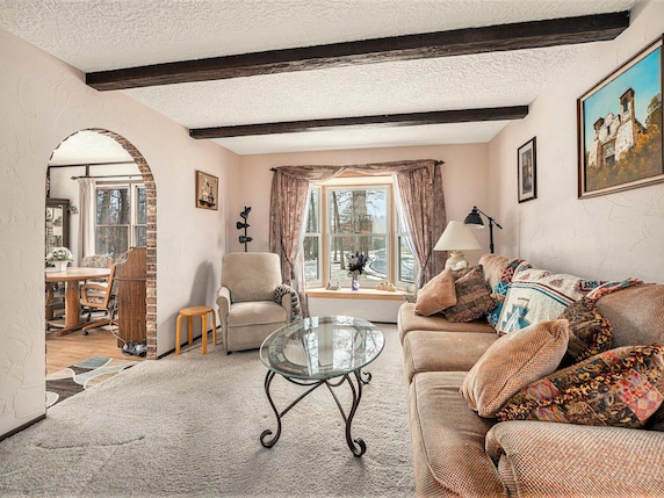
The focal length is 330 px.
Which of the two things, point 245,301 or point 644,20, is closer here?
point 644,20

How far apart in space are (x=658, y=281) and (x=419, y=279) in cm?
272

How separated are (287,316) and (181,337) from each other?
119 centimetres

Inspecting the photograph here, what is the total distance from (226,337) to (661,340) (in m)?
3.08

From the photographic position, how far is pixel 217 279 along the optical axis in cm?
427

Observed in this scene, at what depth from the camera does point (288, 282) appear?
14.7 feet

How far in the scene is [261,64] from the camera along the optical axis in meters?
2.14

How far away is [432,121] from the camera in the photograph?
3.19m

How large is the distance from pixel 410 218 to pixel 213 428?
10.5 feet

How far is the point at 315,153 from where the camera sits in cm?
447

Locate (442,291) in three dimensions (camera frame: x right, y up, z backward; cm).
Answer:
(91, -35, -268)

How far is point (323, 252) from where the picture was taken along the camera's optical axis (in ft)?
15.9

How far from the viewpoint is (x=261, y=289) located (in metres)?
3.77

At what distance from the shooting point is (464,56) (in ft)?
7.21

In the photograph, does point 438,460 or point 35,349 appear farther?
point 35,349

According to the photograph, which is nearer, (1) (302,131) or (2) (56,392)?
(2) (56,392)

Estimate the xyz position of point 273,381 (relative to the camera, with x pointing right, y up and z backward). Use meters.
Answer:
(-0.47, -1.06, -2.62)

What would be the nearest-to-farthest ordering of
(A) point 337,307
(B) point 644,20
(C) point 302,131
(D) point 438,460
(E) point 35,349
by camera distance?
(D) point 438,460
(B) point 644,20
(E) point 35,349
(C) point 302,131
(A) point 337,307

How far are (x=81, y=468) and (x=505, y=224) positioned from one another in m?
4.07

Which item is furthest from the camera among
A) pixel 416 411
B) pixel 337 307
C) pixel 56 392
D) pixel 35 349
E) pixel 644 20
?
pixel 337 307

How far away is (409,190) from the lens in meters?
4.21

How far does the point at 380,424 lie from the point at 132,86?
2913mm

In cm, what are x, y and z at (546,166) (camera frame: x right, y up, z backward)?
(175, 67, -267)
